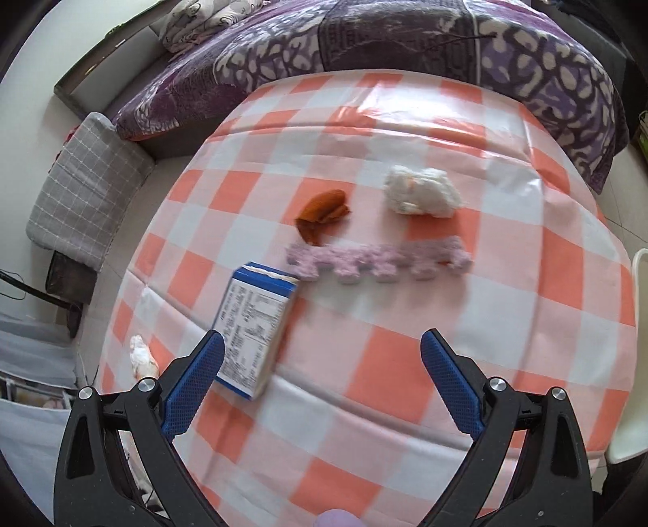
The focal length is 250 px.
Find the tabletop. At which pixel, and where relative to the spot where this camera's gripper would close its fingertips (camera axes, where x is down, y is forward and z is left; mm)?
[397, 381], offset (42, 21, -48)

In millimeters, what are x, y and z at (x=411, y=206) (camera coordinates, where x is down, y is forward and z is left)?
(-41, 166, -61)

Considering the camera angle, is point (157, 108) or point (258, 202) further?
point (157, 108)

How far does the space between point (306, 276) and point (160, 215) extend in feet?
0.912

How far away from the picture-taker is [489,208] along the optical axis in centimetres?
16.8

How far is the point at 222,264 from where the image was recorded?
0.235m

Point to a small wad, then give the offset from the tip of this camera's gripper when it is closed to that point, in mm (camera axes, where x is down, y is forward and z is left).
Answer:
(142, 356), offset (62, 73, 196)

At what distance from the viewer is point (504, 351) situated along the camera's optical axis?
131 mm

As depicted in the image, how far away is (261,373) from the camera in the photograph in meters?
0.168

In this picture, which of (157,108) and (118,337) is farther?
(157,108)

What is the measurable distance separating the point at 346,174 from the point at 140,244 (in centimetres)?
32.0

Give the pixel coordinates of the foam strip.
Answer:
(377, 259)

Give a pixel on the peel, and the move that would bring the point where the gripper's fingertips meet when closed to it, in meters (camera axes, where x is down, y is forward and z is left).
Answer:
[324,211], offset (-0.080, 0.071, 0.001)

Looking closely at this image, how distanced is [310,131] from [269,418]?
0.937 feet

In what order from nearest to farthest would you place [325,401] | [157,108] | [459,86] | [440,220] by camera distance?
1. [325,401]
2. [440,220]
3. [459,86]
4. [157,108]

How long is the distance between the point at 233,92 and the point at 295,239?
1.619ft

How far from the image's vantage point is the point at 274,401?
0.171 meters

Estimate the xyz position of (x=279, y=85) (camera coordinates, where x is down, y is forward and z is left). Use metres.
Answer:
(-0.322, 0.359, 0.080)

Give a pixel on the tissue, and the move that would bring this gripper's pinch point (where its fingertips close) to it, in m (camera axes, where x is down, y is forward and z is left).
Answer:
(421, 190), offset (-0.087, 0.028, -0.066)

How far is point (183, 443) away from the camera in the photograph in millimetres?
177

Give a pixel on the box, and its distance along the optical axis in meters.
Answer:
(253, 324), 0.178 meters

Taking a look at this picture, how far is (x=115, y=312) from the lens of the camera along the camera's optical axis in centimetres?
28.2

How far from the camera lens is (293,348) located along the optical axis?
18.3cm
